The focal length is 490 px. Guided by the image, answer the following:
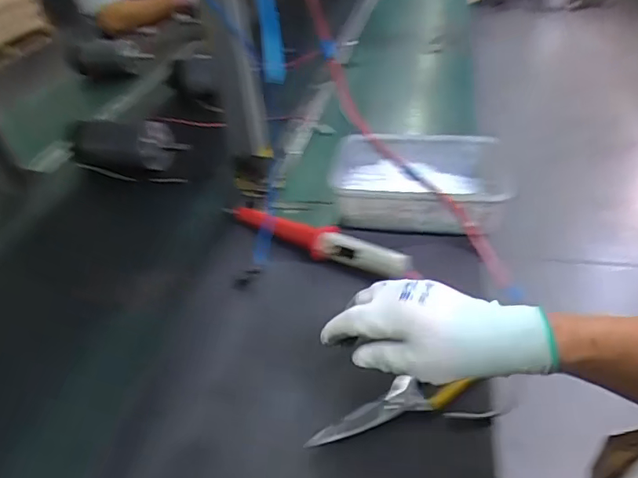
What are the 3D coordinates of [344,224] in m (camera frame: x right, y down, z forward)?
(0.034, -0.020, 0.655)

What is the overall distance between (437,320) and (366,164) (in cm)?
41.4

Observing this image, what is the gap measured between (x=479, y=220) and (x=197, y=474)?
41.4 cm

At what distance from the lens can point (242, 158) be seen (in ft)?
2.18

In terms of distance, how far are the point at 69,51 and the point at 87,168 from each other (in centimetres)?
69.0

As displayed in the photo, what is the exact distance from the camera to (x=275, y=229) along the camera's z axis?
2.101 ft

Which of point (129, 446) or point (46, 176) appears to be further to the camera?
point (46, 176)

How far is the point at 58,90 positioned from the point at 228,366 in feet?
4.19

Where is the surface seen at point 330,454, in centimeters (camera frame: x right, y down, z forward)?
(1.0, 18.4, 41.6)

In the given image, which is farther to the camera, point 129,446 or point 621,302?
point 621,302

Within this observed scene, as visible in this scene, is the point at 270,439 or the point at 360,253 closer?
the point at 270,439

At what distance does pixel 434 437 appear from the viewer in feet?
1.38

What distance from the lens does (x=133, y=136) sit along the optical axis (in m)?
0.83

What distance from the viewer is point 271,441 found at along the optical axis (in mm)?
425

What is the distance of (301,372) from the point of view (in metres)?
0.49

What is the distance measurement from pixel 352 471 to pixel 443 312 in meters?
0.17

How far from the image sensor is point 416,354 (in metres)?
0.35

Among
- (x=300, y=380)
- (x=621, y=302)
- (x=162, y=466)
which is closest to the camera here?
(x=162, y=466)

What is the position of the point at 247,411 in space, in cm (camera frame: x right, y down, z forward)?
(-6.7, 16.1, 45.5)

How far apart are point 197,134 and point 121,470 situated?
0.61 meters

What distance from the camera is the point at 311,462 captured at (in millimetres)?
414

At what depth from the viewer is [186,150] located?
2.780ft

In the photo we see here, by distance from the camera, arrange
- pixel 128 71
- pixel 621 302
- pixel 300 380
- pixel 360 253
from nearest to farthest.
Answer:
pixel 300 380 → pixel 360 253 → pixel 128 71 → pixel 621 302
